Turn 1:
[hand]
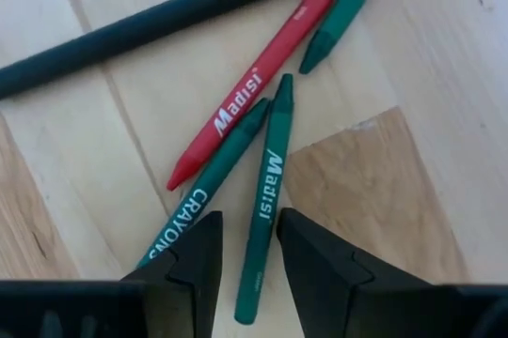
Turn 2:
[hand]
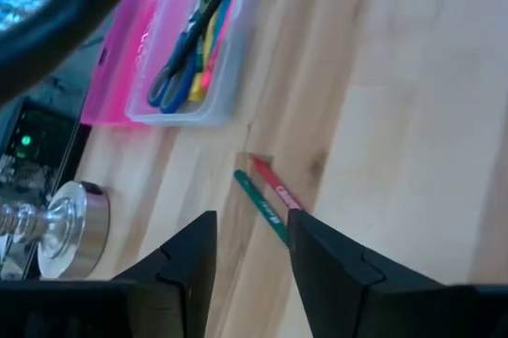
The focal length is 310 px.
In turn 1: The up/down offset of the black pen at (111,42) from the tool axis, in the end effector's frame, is 2.4 inches up.
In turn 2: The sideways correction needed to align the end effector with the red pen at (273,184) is 1.0 inches to the right.
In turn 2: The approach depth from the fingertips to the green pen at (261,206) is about 4.5 inches.
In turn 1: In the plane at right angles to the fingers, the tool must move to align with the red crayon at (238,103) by 0.3 inches to the left and 1.7 inches up.
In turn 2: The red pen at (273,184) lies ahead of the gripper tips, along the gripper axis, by 4.7 inches.
